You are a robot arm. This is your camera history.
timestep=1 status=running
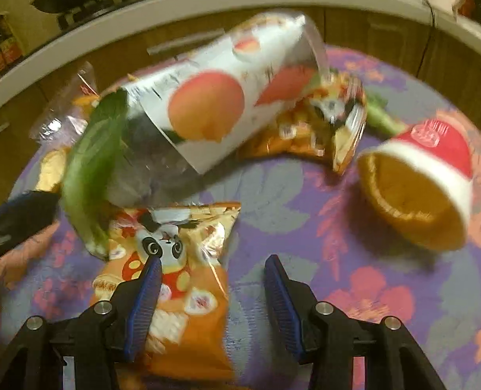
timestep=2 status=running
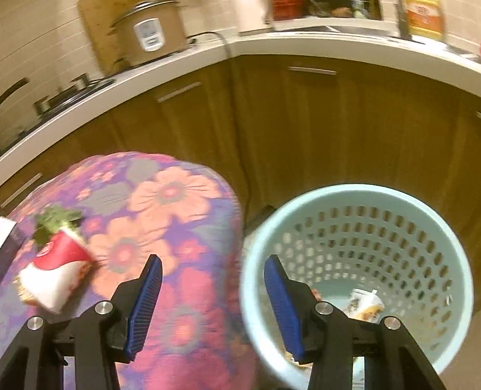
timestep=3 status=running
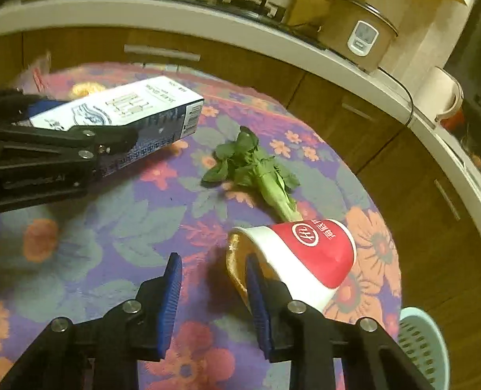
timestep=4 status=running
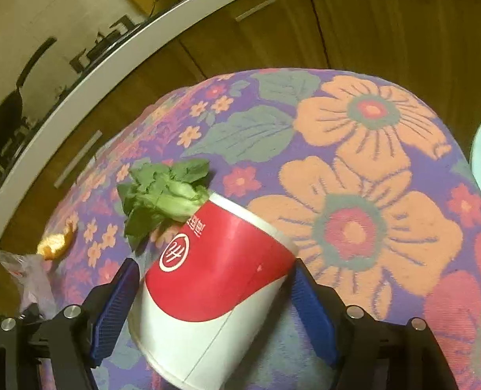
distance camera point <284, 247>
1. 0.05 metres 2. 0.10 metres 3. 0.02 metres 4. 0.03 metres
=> 2.
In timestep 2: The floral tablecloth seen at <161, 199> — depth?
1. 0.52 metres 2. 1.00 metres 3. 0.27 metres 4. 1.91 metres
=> 3.
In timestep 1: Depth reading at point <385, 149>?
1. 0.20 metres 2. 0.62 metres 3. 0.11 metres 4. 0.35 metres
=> 3.
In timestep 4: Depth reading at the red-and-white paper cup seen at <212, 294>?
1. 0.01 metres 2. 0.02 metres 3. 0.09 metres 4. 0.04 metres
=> 3.
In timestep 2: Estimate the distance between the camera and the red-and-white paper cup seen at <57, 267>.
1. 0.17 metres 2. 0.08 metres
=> 1.
